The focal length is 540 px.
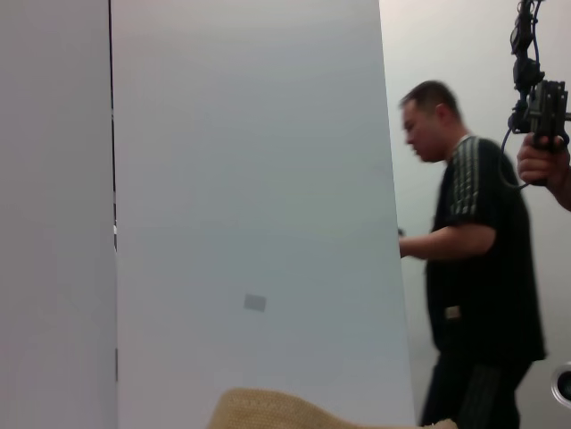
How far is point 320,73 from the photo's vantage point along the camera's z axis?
77.0 cm

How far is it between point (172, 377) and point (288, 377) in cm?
15.7

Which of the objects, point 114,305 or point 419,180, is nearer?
point 114,305

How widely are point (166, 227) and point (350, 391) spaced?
33.3cm

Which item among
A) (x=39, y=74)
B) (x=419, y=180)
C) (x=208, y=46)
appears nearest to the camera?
(x=39, y=74)

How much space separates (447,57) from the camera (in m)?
1.489

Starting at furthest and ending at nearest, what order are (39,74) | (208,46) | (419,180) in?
(419,180), (208,46), (39,74)

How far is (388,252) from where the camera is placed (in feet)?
2.413

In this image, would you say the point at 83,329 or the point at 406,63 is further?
the point at 406,63

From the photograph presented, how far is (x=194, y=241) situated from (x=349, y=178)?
0.763ft

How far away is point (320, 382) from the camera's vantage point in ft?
2.373

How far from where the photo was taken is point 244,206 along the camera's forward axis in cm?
75.6

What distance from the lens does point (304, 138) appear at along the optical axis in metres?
0.761

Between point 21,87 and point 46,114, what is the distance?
4.4 cm

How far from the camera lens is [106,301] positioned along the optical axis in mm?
737

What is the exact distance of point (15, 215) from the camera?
59.8 cm

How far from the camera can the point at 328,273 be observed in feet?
2.420

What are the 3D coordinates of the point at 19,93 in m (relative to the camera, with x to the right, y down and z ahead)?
(-0.291, -0.138, 0.614)

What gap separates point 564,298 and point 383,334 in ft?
2.668

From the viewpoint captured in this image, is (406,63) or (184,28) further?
(406,63)

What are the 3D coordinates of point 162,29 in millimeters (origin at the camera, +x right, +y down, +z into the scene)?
(-169, -271, 792)

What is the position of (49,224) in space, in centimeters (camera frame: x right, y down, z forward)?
(-27.1, 0.9, 64.7)

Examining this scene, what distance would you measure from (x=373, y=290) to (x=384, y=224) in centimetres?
9.0
